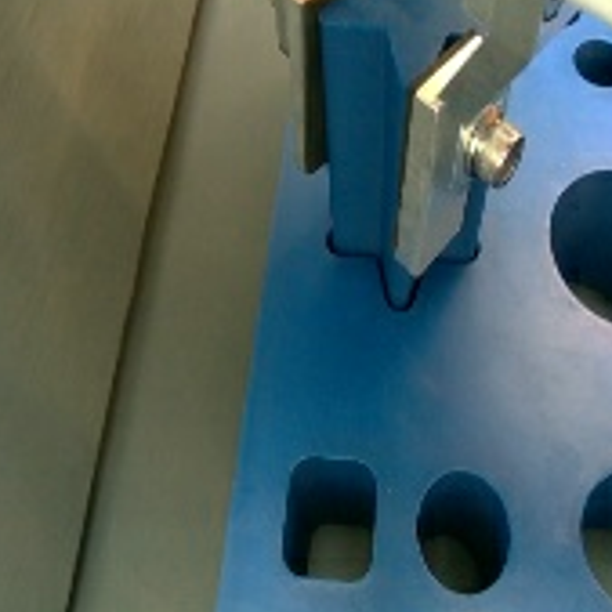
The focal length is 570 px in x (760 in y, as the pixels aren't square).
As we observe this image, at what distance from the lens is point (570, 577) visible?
0.446 ft

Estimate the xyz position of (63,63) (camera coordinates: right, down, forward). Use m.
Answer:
(-0.098, -0.074, 0.233)

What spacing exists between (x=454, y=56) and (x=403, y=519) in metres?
0.086

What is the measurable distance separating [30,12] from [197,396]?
13.2cm

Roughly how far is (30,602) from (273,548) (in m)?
0.087

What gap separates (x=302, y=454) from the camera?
0.505 feet

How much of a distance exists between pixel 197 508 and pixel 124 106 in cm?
13.4

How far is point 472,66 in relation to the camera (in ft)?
0.373

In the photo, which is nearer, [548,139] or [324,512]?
[324,512]

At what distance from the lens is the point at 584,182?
7.33 inches

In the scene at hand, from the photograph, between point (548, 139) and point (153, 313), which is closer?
point (548, 139)

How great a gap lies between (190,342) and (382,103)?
4.68 inches

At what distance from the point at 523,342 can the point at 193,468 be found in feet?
0.388

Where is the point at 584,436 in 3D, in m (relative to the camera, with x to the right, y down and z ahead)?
(0.076, 0.027, 0.150)

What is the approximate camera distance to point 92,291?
218 mm

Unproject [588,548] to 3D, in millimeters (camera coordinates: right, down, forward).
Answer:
(90, 58, 175)

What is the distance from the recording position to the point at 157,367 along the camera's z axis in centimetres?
22.4

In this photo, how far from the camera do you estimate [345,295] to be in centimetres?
17.2

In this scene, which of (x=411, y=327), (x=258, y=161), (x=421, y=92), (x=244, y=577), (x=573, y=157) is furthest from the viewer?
(x=258, y=161)

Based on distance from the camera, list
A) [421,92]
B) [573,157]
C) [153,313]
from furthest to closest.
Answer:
[153,313] → [573,157] → [421,92]

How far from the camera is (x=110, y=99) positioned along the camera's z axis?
24.4 cm

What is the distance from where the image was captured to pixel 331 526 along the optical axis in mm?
170
